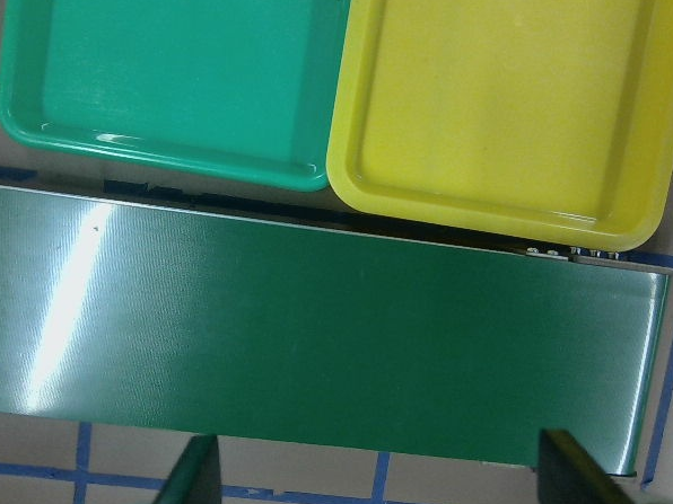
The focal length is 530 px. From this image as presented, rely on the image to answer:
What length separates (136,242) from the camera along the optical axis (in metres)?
0.344

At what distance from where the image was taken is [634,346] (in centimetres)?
37.0

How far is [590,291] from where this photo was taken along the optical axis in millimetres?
364

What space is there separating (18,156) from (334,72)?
248mm

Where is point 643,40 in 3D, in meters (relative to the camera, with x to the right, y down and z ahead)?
(0.240, -0.167, 0.410)

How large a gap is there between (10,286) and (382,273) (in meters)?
0.245

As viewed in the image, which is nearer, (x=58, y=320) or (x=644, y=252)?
(x=58, y=320)

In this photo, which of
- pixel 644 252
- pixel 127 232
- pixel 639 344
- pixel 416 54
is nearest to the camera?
pixel 127 232

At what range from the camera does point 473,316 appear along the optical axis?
361 millimetres

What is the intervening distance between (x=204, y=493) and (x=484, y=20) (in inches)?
15.40

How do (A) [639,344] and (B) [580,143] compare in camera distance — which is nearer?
(A) [639,344]

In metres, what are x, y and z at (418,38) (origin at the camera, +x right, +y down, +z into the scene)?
(0.063, -0.163, 0.402)

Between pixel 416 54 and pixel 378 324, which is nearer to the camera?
pixel 378 324

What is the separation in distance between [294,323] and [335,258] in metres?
0.052

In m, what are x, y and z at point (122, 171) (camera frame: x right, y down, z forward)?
(-0.164, -0.061, 0.403)

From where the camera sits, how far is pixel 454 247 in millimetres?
355

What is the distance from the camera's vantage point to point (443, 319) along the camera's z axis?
1.182 ft

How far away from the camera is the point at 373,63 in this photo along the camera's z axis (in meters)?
0.400

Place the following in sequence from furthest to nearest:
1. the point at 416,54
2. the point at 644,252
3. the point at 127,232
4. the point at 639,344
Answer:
the point at 644,252
the point at 416,54
the point at 639,344
the point at 127,232

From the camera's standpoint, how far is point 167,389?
357 millimetres

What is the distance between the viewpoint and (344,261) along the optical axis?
352 mm

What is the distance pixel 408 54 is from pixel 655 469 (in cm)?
41.4

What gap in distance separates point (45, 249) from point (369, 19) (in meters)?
0.273
